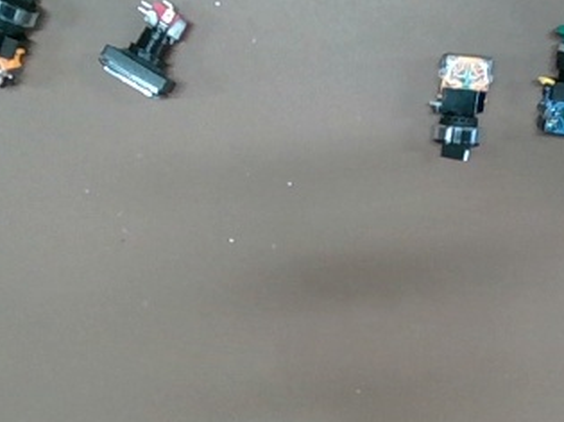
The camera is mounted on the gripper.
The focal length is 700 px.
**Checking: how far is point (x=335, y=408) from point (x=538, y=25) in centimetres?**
35.5

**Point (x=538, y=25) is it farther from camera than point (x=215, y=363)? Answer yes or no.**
No.

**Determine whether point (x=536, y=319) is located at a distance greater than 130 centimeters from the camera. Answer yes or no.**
No.

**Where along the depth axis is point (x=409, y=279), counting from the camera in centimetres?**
56.1

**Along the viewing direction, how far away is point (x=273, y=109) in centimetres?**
54.0

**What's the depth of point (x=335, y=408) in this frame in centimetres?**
59.8

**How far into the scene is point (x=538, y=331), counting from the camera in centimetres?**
56.0

